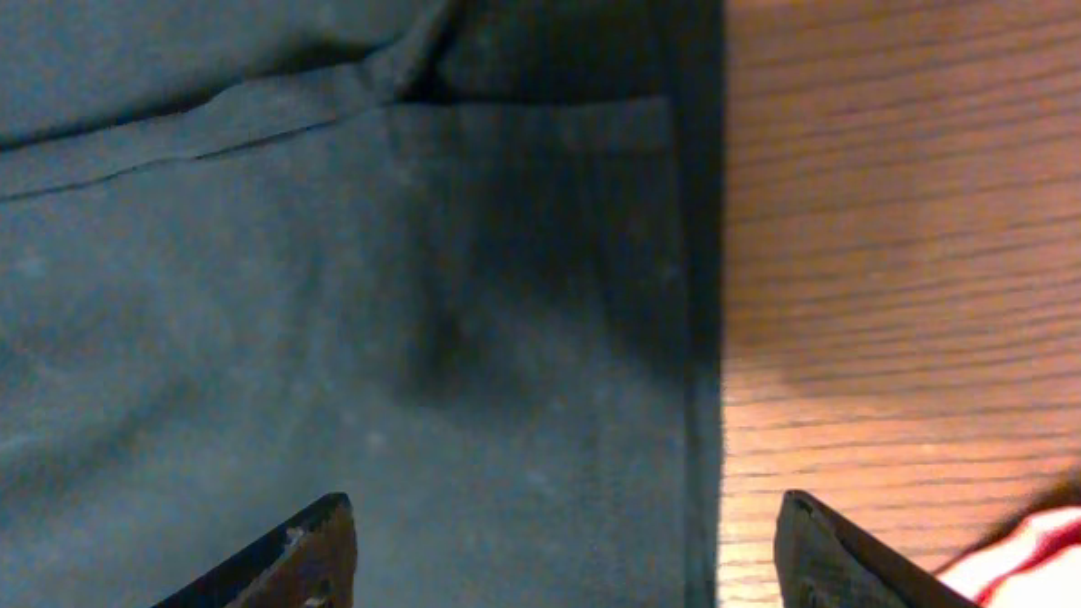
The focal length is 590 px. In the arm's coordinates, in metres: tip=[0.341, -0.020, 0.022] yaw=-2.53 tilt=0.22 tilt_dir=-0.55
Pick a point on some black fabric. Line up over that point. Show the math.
Black fabric: at (343, 273)
Going straight down, the gripper lands at: (576, 448)
Error right in the picture ≈ -0.050 m
Error up in the picture ≈ 0.037 m
Picture right, in the arm's axes = (cos(yaw), sin(yaw)) = (cos(-2.53), sin(-2.53)) = (-0.819, -0.574)
Picture up, in the arm's axes = (-sin(yaw), cos(yaw)) = (0.574, -0.819)
Move = error right · picture right + error up · picture up = -0.050 · (-0.819, -0.574) + 0.037 · (0.574, -0.819) = (0.062, -0.002) m
New position = tip + move = (0.341, -0.020) + (0.062, -0.002) = (0.403, -0.022) m
Distance to move = √(0.062² + (-0.002)²) = 0.062 m
Lined up to begin with (within 0.02 m)? 0.062 ≥ 0.02, so no
